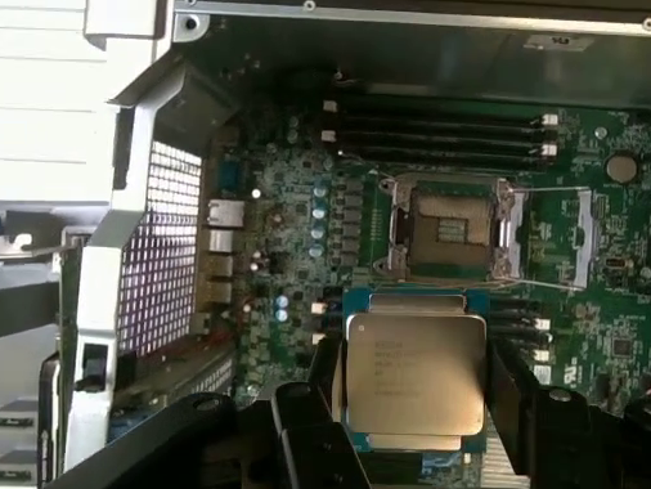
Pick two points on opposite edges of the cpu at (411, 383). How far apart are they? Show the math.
Physical size ≈ 4.4 cm
Endpoints: (411, 294), (411, 451)
Apparent size = 451 - 294 = 157 px
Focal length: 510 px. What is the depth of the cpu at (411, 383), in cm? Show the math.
Distance = focal length · physical size / apparent size = 510 · 4.4 / 157 = 14.3 cm
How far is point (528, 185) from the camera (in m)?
0.353
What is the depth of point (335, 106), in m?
0.344
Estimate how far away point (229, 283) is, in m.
0.340
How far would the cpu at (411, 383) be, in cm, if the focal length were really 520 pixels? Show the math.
Distance = focal length · physical size / apparent size = 520 · 4.4 / 157 = 14.6 cm
